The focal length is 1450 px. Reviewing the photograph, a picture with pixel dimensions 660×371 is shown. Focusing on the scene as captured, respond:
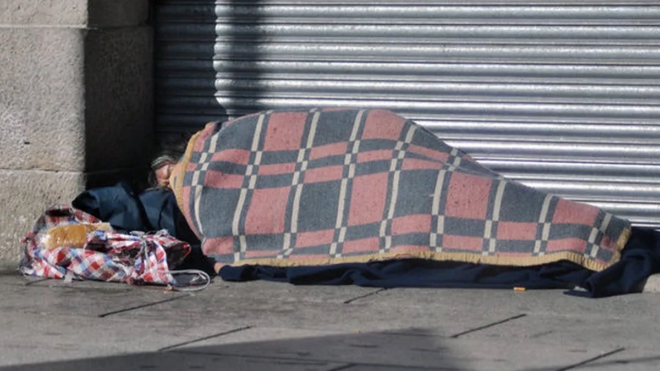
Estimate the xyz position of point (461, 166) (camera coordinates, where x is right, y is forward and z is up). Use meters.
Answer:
(0.62, 6.86, 0.09)

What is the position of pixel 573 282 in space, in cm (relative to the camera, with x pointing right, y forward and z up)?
(107, 637, -43)

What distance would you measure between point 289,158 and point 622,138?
1616 millimetres

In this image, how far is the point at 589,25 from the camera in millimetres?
7004

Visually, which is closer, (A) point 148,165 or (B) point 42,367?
(B) point 42,367

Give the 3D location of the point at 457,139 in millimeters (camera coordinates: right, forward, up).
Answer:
(639, 7242, 228)

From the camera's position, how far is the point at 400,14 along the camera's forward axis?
23.8ft

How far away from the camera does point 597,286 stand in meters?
6.16

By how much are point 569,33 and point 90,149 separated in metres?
2.43

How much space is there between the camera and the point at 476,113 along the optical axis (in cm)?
720

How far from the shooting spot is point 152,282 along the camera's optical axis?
6.59m

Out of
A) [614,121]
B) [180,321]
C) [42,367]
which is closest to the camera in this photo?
[42,367]

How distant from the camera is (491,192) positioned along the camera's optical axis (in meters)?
6.59

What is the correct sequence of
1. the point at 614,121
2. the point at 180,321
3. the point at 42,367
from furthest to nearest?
the point at 614,121, the point at 180,321, the point at 42,367

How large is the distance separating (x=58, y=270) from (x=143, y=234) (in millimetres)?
435

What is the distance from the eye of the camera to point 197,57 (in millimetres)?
7672

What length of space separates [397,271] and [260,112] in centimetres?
121

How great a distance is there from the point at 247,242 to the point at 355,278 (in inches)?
23.3

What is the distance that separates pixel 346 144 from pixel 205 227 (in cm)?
78

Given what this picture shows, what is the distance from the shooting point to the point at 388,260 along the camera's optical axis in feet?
21.5

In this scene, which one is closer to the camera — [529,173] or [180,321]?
[180,321]

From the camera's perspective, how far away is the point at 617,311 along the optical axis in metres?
5.90

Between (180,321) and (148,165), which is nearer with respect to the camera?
(180,321)
